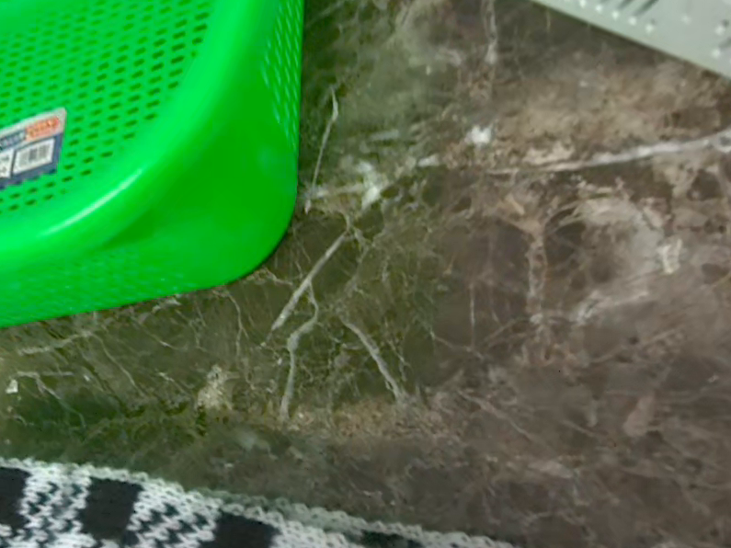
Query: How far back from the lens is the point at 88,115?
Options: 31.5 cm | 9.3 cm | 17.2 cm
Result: 31.5 cm
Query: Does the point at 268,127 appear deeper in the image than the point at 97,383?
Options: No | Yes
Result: No
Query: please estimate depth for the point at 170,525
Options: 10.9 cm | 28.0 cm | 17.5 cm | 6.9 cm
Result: 17.5 cm
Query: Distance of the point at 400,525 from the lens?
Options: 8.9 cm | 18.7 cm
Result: 18.7 cm
